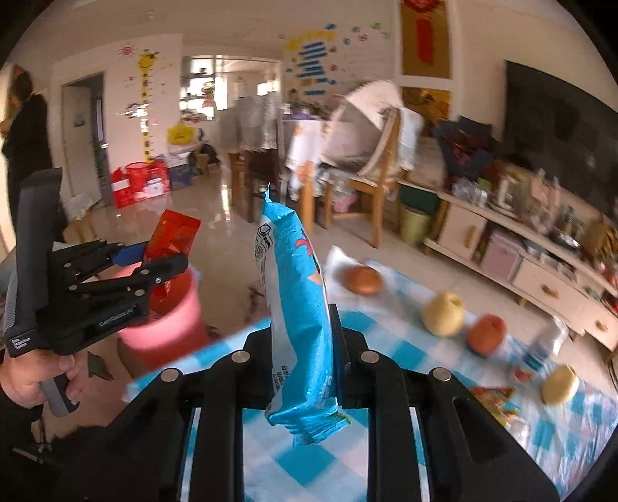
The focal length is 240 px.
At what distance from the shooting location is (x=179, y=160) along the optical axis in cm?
264.3

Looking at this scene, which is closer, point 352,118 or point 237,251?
point 352,118

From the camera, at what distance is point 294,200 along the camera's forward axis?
4.992 ft

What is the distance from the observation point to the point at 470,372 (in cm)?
28.6

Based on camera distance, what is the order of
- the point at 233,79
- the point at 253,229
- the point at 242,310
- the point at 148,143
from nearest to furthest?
the point at 242,310 → the point at 253,229 → the point at 148,143 → the point at 233,79

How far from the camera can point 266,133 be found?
115.7cm

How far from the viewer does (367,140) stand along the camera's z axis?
1.266 m

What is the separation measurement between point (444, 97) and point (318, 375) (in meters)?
1.800

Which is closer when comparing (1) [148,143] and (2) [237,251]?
(2) [237,251]

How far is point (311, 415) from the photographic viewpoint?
6.3 centimetres

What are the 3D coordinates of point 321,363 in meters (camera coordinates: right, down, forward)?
(0.005, 0.035, 0.068)

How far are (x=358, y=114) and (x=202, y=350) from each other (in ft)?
4.533

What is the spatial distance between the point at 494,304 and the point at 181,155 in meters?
3.575

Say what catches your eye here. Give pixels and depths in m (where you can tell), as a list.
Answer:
- pink bin (166, 328): 0.328 m
- bread roll (363, 279): 0.452 m
- tall blue snack packet (297, 301): 0.081 m
- person (23, 128)
- milk bottle (543, 347)
- blue-checked tablecloth (409, 347): 0.346 m

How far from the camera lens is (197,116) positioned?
2.755 meters

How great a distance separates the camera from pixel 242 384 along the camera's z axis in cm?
6.8

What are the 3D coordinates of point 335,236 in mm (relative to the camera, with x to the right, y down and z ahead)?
(200, -108, 1615)

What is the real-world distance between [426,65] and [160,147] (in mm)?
3073
